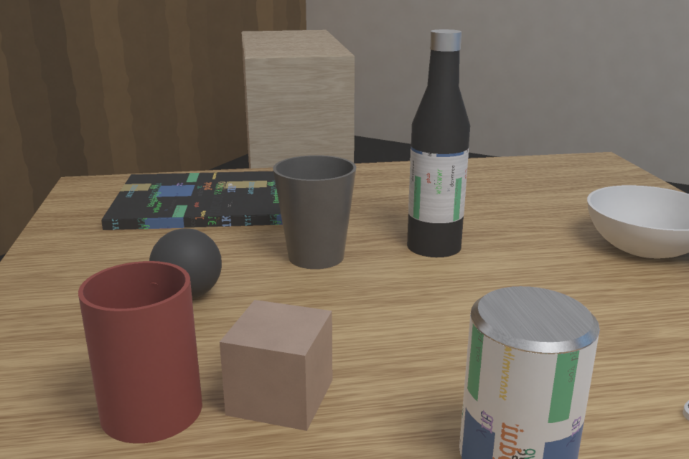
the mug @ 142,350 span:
4.9in
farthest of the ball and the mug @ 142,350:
the ball
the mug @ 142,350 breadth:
2.7in
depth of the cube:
18.0in
